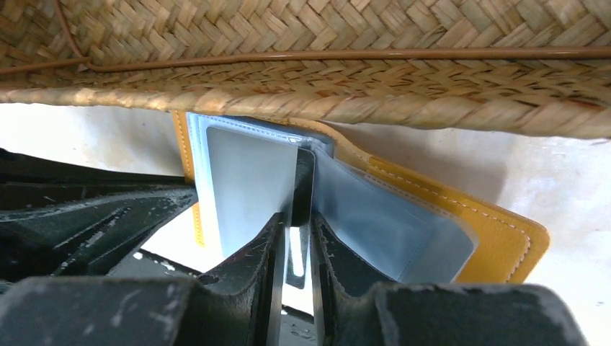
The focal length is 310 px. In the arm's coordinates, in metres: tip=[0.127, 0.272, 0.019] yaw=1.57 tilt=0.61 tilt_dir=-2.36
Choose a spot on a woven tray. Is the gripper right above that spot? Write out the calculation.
Woven tray: at (130, 27)
Where the gripper would land: (297, 218)
Offset right in the picture ≈ -0.089 m
Offset up in the picture ≈ 0.082 m
Picture right, in the arm's axes = (cos(yaw), sin(yaw)) = (cos(1.57), sin(1.57)) = (0.001, 1.000)
Picture up, in the arm's axes = (-sin(yaw), cos(yaw)) = (-1.000, 0.001)
Move = offset right × picture right + offset up × picture up = -0.089 × (0.001, 1.000) + 0.082 × (-1.000, 0.001) = (-0.082, -0.089) m
Target = tip + move = (0.127, 0.272) + (-0.082, -0.089) = (0.045, 0.183) m
Length of the move = √((-0.082)² + (-0.089)²) = 0.121 m
Lined up (within 0.02 m)? 0.121 ≥ 0.02, so no
